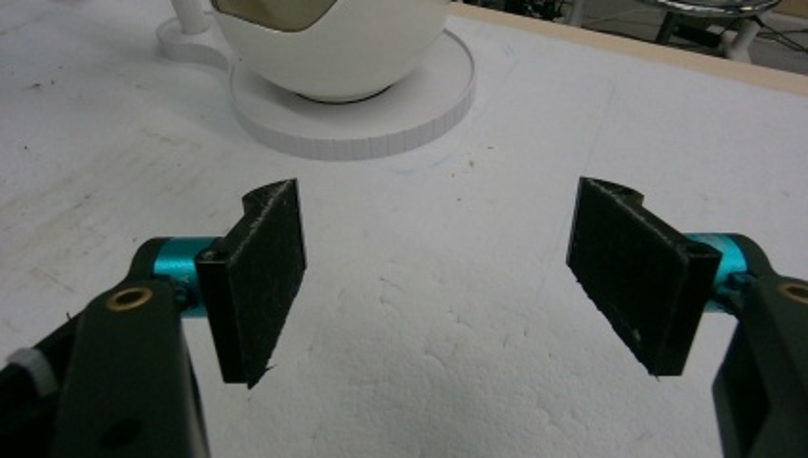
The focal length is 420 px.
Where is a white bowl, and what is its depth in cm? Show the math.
Pixel: (338, 62)
Opposite edges: (235, 51), (425, 51)
Span in the image = 425 - 235 = 190 px
True span: about 10.4 cm
Depth = focal length * true span / span in the image = 420 * 10.4 / 190 = 23.0 cm
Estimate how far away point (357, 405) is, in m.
0.150
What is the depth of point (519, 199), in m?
0.217
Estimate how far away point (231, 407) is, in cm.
15.0
